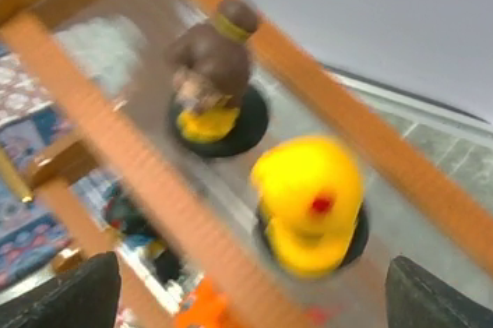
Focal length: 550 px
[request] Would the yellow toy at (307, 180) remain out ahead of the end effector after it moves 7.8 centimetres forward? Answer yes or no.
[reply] No
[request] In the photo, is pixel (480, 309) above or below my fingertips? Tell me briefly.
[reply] Pixel (480, 309) appears below the fingertips in the photo.
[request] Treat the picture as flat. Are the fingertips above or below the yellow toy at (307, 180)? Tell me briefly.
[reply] In the picture, the fingertips are below the yellow toy at (307, 180).
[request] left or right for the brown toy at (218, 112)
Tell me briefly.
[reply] To bring the tool in line with the brown toy at (218, 112), nudge it left.
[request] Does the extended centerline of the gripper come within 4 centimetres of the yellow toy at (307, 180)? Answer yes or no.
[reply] Yes
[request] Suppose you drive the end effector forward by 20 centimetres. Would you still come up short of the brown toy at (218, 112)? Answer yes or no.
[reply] No
